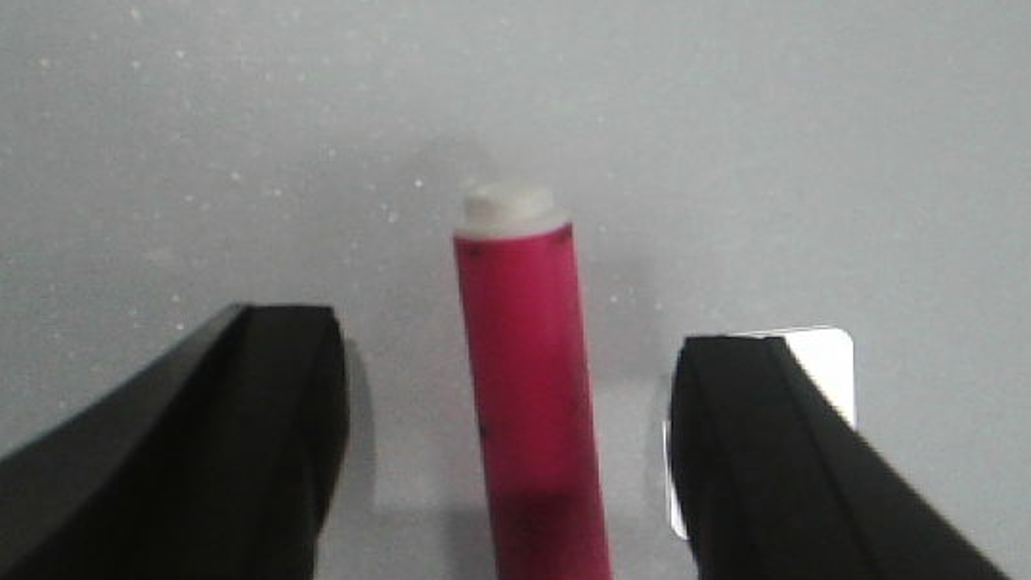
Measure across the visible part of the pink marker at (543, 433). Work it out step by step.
Real size ≈ 1.4 cm
Endpoints: (483, 441), (591, 428)
Size in the image = √((591 − 483)² + (441 − 428)²) = 109 px
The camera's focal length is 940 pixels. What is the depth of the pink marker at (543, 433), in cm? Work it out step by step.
Depth = focal length × real size / size in the image = 940 × 1.4 / 109 = 12.1 cm
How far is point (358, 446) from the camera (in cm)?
12.6
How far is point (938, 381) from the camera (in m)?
0.139
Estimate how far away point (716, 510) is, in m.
0.092
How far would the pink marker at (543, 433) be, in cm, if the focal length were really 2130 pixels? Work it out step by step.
Depth = focal length × real size / size in the image = 2130 × 1.4 / 109 = 27.4 cm
